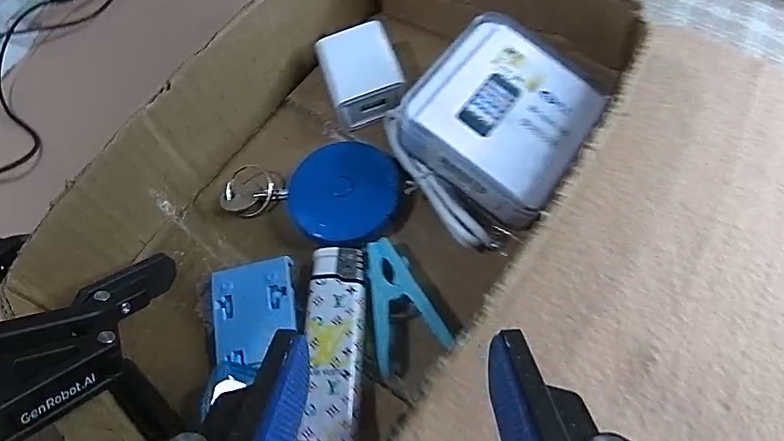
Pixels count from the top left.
Question: So how far is the patterned lighter @ (334, 352) from the teal clothespin @ (381, 310)? [centimeters]
Answer: 2.4

Question: So how far is the blue plate @ (250, 312) from the blue disc @ (347, 194)? [centimeters]
Answer: 6.5

Question: So how far is the open cardboard box @ (185, 115) from the grey-white carton @ (505, 115)? [centimeters]
Answer: 14.6

Question: Tell me if the white charger would slide into a 8 centimetres opening without touching the sides.
Answer: Yes

